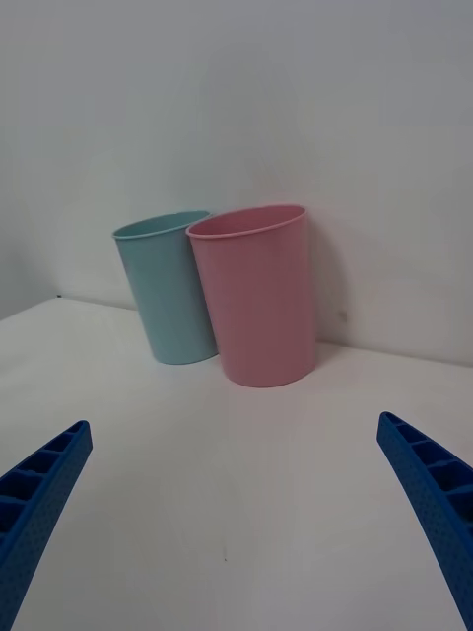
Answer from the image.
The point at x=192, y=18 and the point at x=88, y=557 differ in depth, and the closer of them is the point at x=88, y=557.
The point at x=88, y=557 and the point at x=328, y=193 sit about 492 mm from each other.
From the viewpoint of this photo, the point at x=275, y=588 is 294 mm away.
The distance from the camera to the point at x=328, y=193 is 516 mm.
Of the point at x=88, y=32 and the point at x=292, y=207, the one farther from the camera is the point at x=88, y=32.
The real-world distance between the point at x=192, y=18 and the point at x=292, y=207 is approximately 295 mm.
